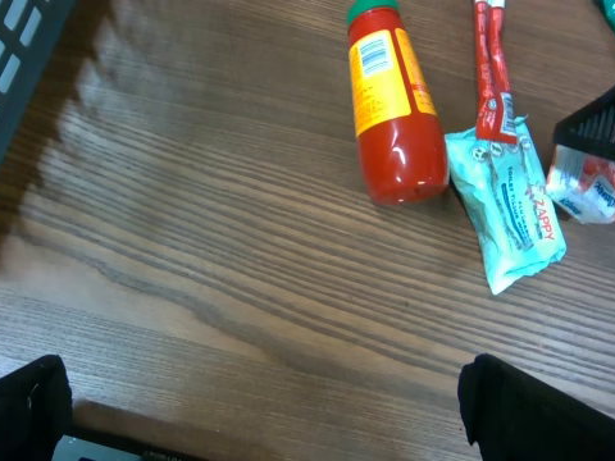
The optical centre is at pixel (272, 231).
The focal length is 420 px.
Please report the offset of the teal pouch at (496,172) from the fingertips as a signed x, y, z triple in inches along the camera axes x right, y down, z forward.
(6.8, -3.1, 8.5)
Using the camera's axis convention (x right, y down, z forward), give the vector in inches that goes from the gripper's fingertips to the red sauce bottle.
(3.6, -3.5, 7.4)
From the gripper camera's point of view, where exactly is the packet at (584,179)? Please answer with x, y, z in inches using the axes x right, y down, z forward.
(9.0, -1.5, 11.8)
